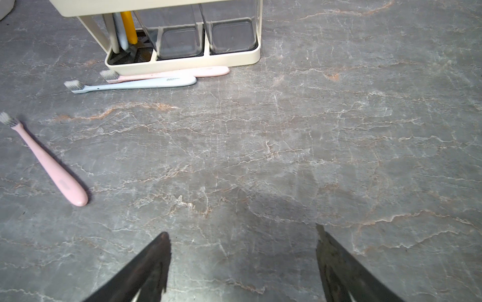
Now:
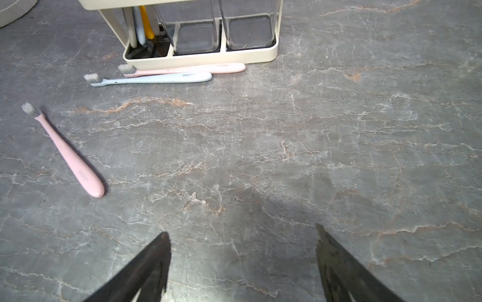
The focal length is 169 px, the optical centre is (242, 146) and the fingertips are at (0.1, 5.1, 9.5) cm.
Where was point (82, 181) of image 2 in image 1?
[63, 190]
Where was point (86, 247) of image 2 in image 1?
[69, 258]
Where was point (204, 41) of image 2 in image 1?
[187, 46]
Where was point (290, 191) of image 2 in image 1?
[275, 189]
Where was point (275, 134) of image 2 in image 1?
[259, 134]
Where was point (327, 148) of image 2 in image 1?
[309, 145]
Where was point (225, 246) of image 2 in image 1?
[212, 246]
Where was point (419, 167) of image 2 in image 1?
[394, 160]
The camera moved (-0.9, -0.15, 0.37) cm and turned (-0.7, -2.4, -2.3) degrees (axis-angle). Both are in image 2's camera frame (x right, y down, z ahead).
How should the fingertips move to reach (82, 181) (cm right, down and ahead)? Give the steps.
Same point in image 1: (63, 190)
Lens distortion: small
Corrected for the turn = (63, 190) rotated by (0.7, 2.4, 2.3) degrees = (76, 179)
Shift in x = 76 − 82 = -6 px, too small to triangulate
Estimated depth ≈ 18.9 cm
Right of the camera ≈ -18.0 cm
Down from the camera ≈ 3.6 cm
Offset = (right, down, depth) − fingertips = (-18.0, 3.6, 18.9) − (0.1, 5.1, 9.5) = (-18.1, -1.5, 9.4) cm
Would closing now pinch that exact spot? no
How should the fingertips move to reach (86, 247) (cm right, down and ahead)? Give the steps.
Same point in image 1: (69, 258)
Lens distortion: small
Corrected for the turn = (69, 258) rotated by (0.7, 2.4, 2.3) degrees = (80, 244)
Shift in x = 80 − 86 = -6 px, too small to triangulate
Estimated depth ≈ 16.7 cm
Right of the camera ≈ -15.4 cm
Down from the camera ≈ 9.3 cm
Offset = (right, down, depth) − fingertips = (-15.4, 9.3, 16.7) − (0.1, 5.1, 9.5) = (-15.5, 4.2, 7.2) cm
Would closing now pinch that exact spot? no
